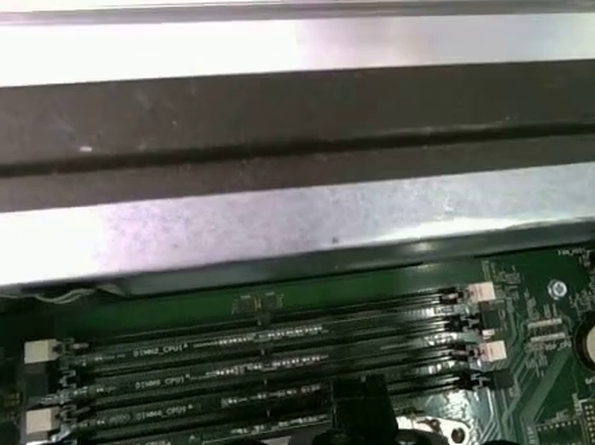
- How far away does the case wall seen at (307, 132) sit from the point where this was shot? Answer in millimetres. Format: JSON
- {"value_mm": 52}
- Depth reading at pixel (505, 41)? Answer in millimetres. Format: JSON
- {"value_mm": 254}
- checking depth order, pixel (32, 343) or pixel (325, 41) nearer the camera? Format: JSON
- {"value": "pixel (32, 343)"}
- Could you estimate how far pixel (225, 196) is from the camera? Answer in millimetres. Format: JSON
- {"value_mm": 51}
